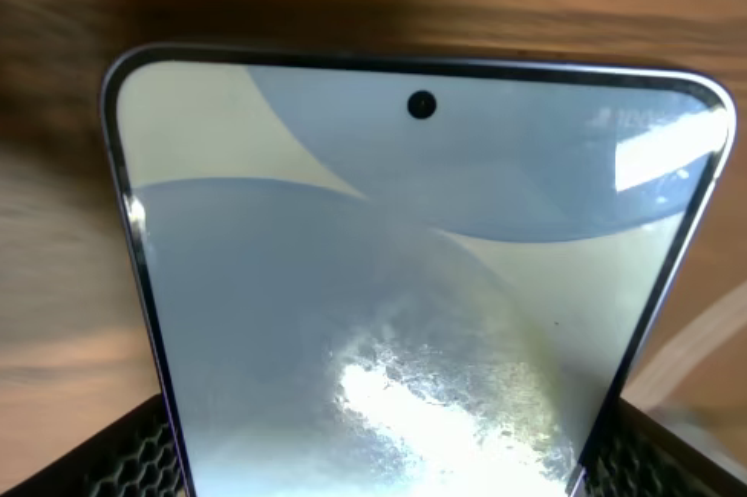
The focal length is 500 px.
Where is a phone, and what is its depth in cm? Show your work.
Location: (409, 217)
Opposite edges: (136, 279), (659, 304)
Span in pixels = √((659 - 136)² + (304 - 279)²) = 524 px
Physical span ≈ 8.0 cm
Distance from the camera = focal length · physical span / span in pixels = 500 · 8.0 / 524 = 7.6 cm
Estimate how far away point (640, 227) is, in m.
0.072
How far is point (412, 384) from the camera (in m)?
0.083
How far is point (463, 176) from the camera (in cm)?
6.8
